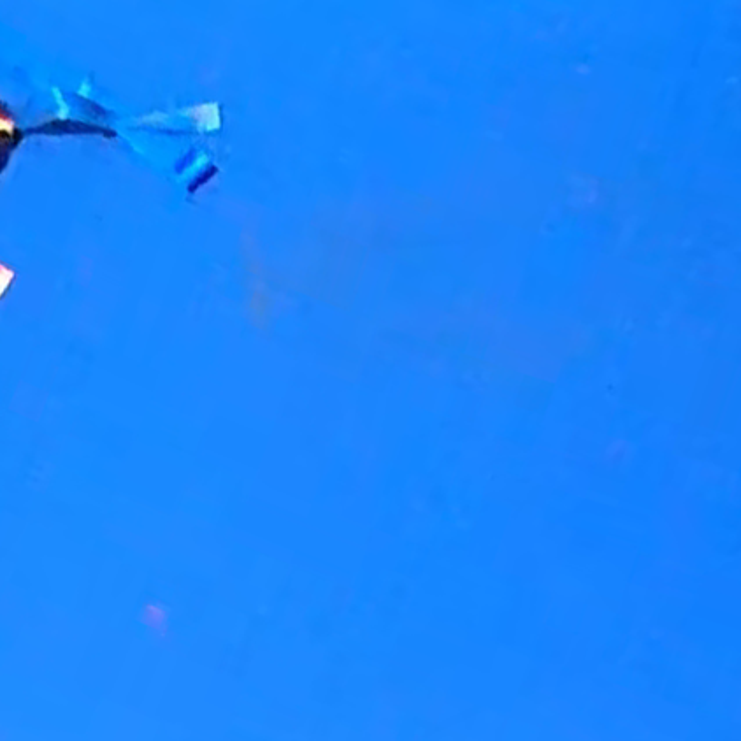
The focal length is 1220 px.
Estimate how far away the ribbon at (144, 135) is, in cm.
64.3
